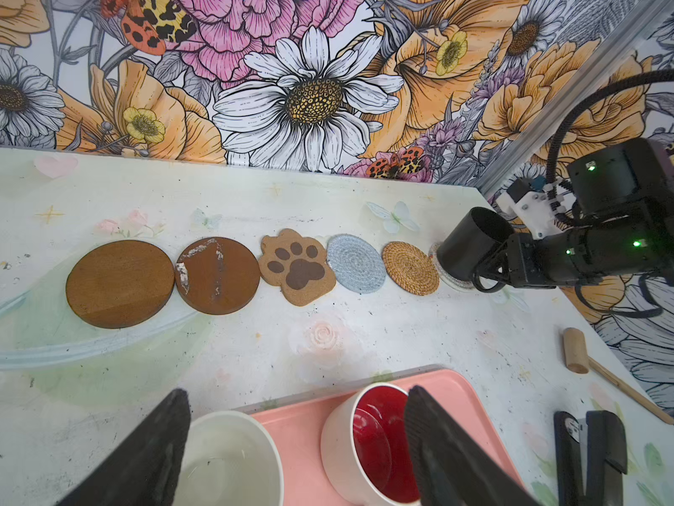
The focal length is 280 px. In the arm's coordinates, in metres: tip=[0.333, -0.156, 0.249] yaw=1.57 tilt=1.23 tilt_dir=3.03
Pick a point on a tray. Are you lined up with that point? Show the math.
Tray: at (293, 424)
Where the gripper would land if it went straight down: (226, 483)
Gap right in the picture ≈ 0.063 m
Gap up in the picture ≈ 0.047 m
Picture right, in the arm's axes = (cos(yaw), sin(yaw)) = (cos(1.57), sin(1.57)) = (0.001, 1.000)
Picture up, in the arm's axes = (-sin(yaw), cos(yaw)) = (-1.000, 0.001)
Move = gap right × picture right + gap up × picture up = 0.063 × (0.001, 1.000) + 0.047 × (-1.000, 0.001) = (-0.047, 0.063) m
Goal = tip + move = (0.333, -0.156) + (-0.047, 0.063) = (0.286, -0.093) m
Distance to move = √((-0.047)² + 0.063²) = 0.079 m
Lined up (within 0.02 m)? 0.079 ≥ 0.02, so no
